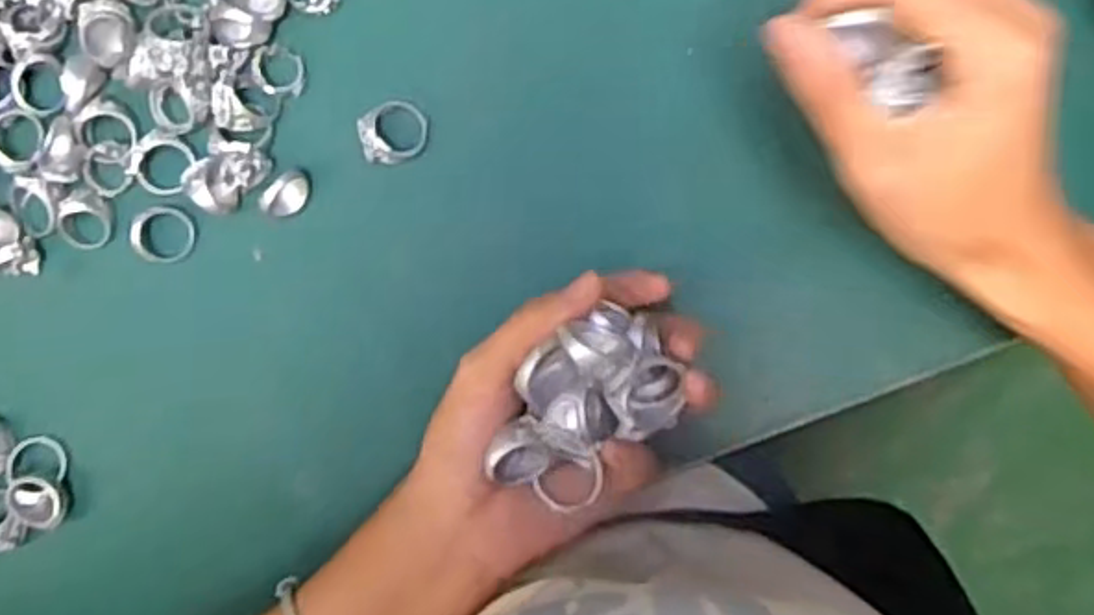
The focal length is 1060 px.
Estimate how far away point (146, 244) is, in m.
0.466
